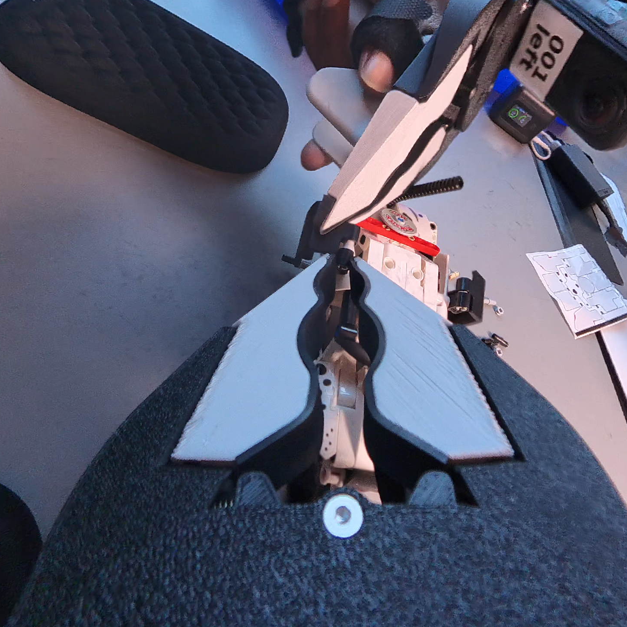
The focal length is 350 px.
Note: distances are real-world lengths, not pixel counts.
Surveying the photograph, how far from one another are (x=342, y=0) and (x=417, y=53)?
57 millimetres

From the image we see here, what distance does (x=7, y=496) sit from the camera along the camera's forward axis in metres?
0.15

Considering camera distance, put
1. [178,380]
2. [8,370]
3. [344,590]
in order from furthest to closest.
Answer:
[8,370] → [178,380] → [344,590]

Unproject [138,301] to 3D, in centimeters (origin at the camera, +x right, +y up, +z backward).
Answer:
(-9.4, 0.8, -20.4)

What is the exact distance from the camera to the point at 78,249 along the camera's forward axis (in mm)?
204

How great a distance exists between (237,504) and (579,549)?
5.3 cm

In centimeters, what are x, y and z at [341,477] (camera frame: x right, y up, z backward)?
(1.3, -6.5, -14.4)

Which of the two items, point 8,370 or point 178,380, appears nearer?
point 178,380

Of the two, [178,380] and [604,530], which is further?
[178,380]

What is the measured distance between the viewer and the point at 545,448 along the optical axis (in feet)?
0.20

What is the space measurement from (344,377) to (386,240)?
0.08 m

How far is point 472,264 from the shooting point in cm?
32.9

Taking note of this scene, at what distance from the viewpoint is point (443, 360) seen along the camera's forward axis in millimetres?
83

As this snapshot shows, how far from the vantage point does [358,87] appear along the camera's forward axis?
0.15 m

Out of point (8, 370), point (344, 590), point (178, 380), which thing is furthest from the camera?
point (8, 370)

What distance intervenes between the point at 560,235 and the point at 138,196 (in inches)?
19.04

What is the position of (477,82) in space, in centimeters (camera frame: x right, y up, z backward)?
(8.3, 11.6, -16.0)

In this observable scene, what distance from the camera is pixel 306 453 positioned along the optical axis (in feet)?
0.24

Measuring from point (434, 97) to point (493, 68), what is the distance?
7.1 centimetres

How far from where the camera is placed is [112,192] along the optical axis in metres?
0.22

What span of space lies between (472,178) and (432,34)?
0.29 meters

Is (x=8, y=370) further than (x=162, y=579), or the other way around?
(x=8, y=370)

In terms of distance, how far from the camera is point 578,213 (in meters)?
0.47
